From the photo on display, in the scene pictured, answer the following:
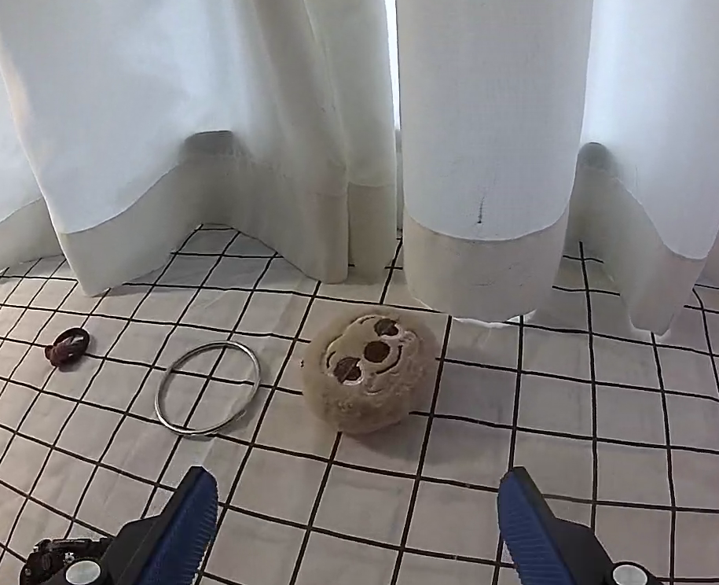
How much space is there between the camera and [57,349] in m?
0.31

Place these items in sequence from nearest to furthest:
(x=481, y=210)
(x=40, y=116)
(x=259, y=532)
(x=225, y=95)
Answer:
1. (x=259, y=532)
2. (x=481, y=210)
3. (x=40, y=116)
4. (x=225, y=95)

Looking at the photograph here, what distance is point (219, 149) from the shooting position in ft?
1.24

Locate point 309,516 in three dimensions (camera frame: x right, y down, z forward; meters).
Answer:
(-0.025, 0.111, 0.222)

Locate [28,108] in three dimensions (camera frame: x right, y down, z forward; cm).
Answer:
(-22.5, -13.7, 26.1)

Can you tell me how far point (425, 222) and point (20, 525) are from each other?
0.31 meters

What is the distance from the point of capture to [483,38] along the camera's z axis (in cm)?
18.3

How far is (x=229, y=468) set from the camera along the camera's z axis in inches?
9.67

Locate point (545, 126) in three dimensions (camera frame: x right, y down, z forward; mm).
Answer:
(89, -82, 213)

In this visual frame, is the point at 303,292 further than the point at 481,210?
Yes

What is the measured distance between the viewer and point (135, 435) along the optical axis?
10.50 inches

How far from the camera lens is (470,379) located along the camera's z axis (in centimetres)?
27.3

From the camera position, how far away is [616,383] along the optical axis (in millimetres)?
258

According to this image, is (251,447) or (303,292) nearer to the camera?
(251,447)

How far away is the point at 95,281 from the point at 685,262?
16.93 inches

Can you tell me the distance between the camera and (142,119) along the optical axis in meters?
0.33

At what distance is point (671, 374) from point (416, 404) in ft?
0.55

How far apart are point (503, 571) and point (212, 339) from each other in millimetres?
232

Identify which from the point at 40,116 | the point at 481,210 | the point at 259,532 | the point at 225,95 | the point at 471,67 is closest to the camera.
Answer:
the point at 471,67

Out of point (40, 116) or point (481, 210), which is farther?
point (40, 116)

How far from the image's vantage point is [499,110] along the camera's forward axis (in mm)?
205

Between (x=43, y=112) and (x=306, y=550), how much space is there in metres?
0.32

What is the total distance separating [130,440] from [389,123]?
247mm
